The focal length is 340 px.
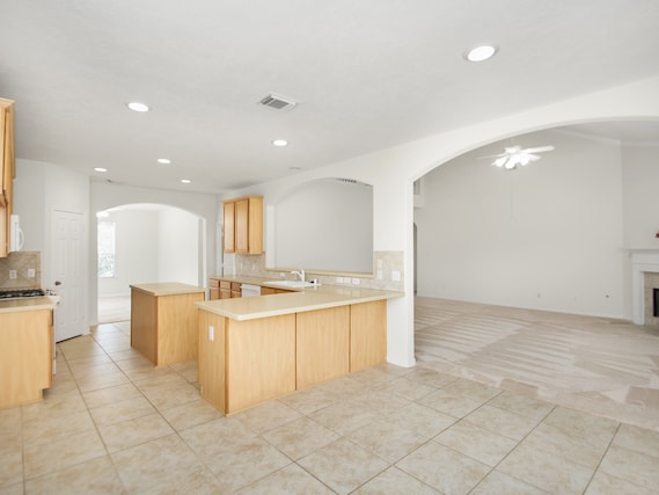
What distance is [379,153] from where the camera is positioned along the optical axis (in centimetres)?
417

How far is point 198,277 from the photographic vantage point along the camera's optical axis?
8107mm

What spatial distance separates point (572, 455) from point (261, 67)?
3.20 m

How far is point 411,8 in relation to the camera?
5.52 ft

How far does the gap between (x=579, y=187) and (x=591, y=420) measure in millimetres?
5747

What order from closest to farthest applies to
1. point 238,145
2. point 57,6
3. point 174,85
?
point 57,6, point 174,85, point 238,145

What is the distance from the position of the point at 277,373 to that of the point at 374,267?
5.76 ft

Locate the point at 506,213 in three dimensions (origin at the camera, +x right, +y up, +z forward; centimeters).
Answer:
(408, 77, 797)

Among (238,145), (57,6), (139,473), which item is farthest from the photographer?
(238,145)

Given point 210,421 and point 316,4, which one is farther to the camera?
point 210,421

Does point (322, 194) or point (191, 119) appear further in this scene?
point (322, 194)

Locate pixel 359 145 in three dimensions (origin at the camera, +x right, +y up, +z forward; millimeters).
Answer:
(340, 1165, 3926)

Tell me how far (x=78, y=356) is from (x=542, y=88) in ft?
18.3

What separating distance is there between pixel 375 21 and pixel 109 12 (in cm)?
132

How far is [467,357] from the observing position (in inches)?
166

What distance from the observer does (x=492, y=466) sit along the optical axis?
6.87 ft

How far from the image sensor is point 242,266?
680cm

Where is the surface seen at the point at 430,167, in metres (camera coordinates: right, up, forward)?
(1.08, 0.86, 3.71)

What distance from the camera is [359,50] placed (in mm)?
2033

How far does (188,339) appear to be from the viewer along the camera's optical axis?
409 cm

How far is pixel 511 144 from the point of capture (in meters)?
7.52

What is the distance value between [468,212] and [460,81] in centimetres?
674
